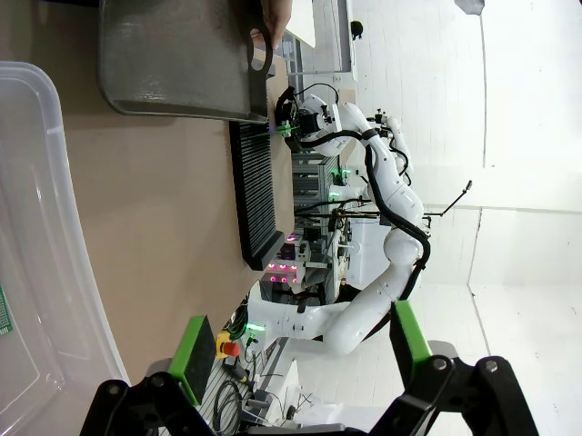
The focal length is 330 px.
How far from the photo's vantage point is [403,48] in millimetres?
3729

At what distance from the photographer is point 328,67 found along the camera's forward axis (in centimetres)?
368.9

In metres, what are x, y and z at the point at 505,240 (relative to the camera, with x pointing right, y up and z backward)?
(3.283, -0.264, -4.316)

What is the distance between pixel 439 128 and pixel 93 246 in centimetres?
450.1

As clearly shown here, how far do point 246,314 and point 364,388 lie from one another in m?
2.932

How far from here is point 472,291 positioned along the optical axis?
4.602 m

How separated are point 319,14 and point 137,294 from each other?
4030 mm

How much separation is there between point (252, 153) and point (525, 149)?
15.192ft

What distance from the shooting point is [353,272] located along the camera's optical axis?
2.892m

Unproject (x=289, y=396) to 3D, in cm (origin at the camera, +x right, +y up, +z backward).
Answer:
(-0.6, -77.9, -134.2)

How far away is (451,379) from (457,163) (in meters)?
4.695

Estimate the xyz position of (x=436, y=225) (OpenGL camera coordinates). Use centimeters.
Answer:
(214.0, -3.9, -454.7)

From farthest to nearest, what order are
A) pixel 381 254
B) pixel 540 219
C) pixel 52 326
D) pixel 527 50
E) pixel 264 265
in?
pixel 540 219 → pixel 527 50 → pixel 381 254 → pixel 264 265 → pixel 52 326

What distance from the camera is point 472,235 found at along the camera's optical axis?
4443 millimetres

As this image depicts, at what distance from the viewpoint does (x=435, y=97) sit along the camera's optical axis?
3876 millimetres

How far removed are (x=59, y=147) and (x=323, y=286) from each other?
3.280 meters

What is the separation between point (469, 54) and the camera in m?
3.509

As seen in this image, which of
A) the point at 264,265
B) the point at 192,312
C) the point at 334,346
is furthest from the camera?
the point at 334,346

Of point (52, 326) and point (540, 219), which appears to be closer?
point (52, 326)

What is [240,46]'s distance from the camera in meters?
0.540

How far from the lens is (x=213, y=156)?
0.605 metres

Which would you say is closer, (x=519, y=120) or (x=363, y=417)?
(x=363, y=417)

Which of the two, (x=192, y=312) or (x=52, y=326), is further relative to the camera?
(x=192, y=312)
